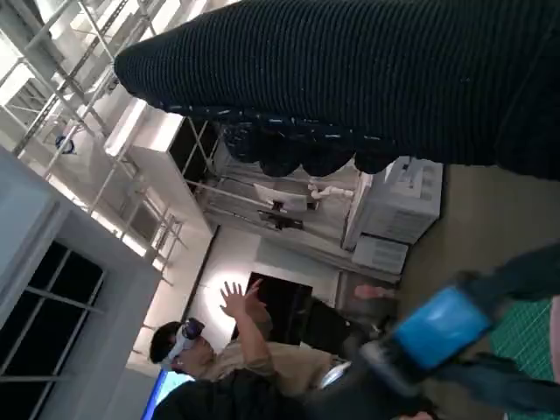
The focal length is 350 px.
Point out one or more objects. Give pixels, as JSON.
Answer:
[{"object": "person", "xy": [222, 354]}]

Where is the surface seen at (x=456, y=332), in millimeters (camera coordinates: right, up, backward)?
(105, -73, -207)

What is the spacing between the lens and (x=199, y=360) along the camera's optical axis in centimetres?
126.9

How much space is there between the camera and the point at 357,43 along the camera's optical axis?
0.092m

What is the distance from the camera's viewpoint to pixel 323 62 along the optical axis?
3.77 inches

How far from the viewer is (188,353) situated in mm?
1260

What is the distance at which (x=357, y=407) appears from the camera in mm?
229

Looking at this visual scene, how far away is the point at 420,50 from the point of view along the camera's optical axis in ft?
0.281

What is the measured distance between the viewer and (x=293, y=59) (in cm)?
9.8

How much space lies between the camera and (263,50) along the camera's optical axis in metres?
0.100

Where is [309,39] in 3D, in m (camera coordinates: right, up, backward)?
(0.008, 0.046, -0.096)
